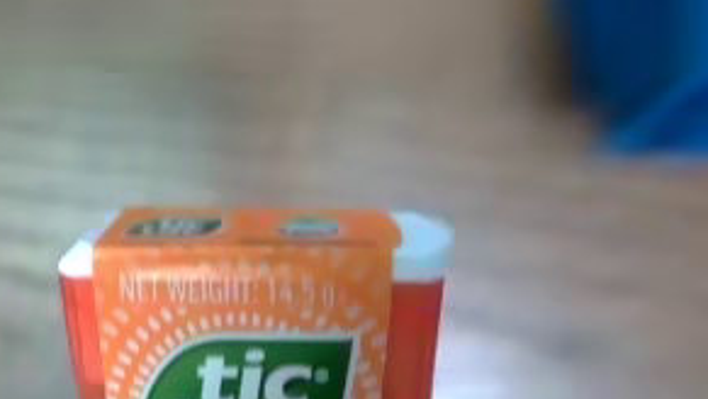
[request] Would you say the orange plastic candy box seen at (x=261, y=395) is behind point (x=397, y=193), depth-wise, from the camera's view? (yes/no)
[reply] no
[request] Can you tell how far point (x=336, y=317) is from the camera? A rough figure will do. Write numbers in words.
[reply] seven centimetres
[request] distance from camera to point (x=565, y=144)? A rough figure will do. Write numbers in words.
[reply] twenty-four centimetres
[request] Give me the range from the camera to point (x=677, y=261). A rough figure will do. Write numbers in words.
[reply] twenty-five centimetres
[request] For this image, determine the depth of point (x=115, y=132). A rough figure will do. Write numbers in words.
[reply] twenty-two centimetres
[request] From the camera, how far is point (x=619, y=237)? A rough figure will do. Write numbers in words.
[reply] twenty-five centimetres
